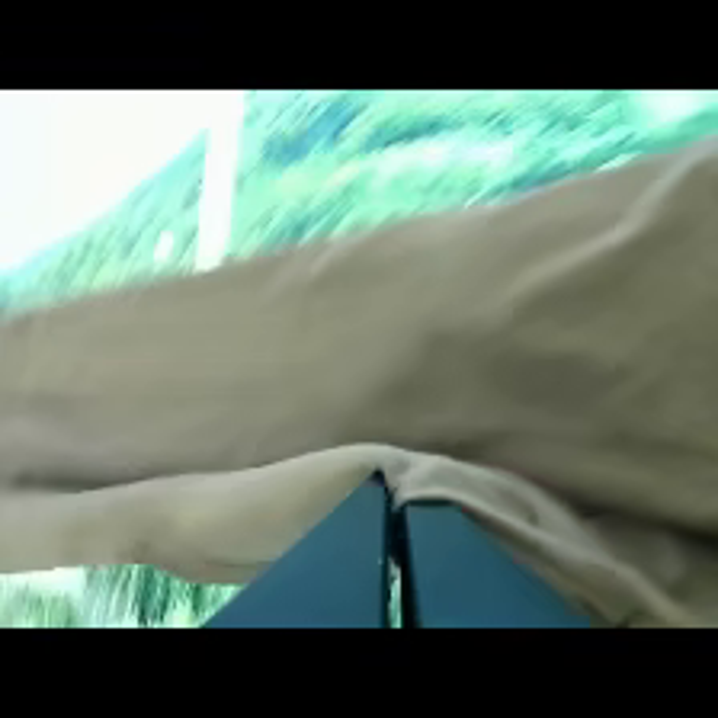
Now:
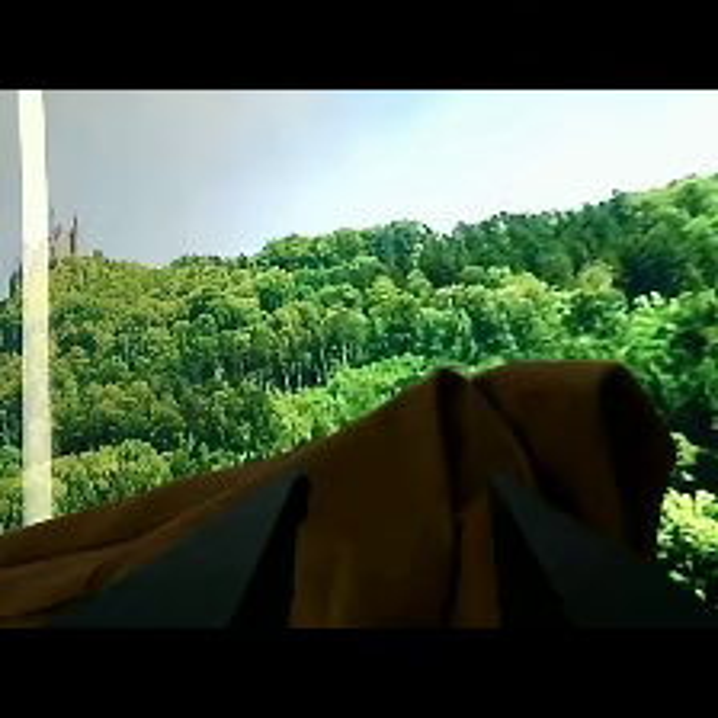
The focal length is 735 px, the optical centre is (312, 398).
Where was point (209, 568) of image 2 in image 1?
on the gripper
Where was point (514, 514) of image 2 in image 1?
on the gripper
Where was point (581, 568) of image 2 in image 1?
on the gripper
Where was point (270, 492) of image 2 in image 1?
on the gripper
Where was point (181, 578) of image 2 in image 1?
on the gripper
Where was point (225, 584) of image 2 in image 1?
on the gripper
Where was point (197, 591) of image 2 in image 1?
on the gripper
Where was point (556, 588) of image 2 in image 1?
on the gripper
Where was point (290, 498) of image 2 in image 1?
on the gripper
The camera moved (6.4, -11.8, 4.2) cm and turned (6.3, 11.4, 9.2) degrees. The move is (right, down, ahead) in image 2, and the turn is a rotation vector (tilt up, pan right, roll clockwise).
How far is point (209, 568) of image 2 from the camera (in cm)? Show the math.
Match in image 1: it moves with the camera, so can't triangulate
Depth ≈ 11.4 cm
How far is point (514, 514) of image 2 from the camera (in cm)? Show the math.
Match in image 1: it moves with the camera, so can't triangulate
Depth ≈ 13.8 cm
